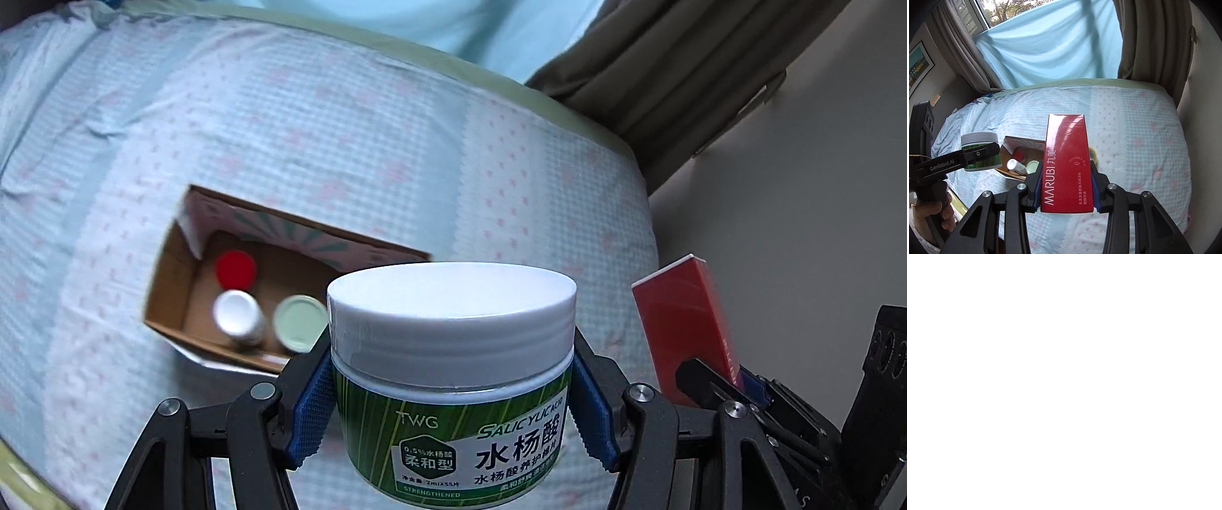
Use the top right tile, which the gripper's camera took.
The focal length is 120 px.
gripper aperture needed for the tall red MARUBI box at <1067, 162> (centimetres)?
The tall red MARUBI box at <1067, 162>: about 3.9 centimetres.
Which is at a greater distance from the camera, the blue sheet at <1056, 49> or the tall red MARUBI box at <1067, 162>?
My answer is the blue sheet.
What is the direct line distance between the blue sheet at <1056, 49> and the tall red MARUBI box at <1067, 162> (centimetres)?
About 98.2 centimetres apart.
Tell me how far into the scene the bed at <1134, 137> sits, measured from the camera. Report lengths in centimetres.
The bed at <1134, 137> sits about 46.3 centimetres away.
